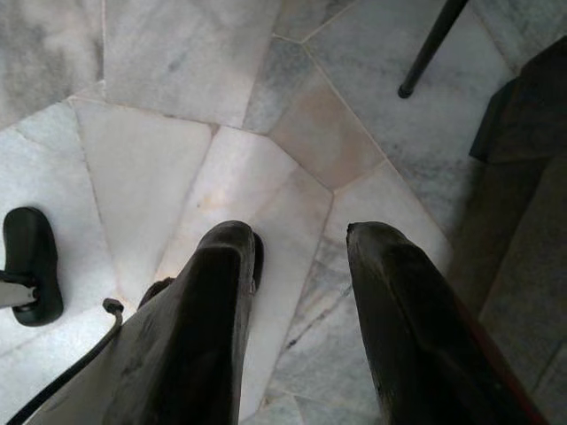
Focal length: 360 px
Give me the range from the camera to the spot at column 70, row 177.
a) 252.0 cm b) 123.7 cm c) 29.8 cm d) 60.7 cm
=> d)
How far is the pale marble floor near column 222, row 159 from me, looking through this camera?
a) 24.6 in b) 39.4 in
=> a)
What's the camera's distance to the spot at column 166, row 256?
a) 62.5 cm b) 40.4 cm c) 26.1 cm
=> a)
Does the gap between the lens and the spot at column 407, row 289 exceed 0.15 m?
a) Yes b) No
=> b)
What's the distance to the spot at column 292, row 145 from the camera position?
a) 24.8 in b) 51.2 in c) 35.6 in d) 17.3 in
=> a)
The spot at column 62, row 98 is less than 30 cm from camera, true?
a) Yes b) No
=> b)
